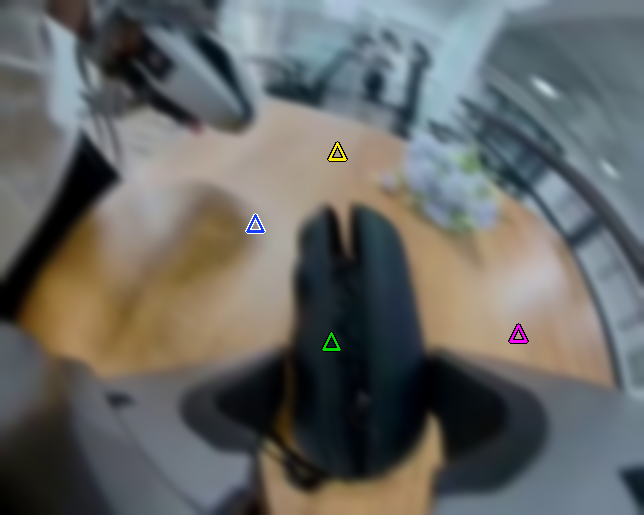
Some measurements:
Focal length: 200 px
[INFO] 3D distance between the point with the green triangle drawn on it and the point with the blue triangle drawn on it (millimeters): 135
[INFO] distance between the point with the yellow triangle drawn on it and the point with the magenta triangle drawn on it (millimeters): 364
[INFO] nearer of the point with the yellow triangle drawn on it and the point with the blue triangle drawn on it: point with the blue triangle drawn on it
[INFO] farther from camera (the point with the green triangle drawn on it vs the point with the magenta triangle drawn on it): point with the magenta triangle drawn on it
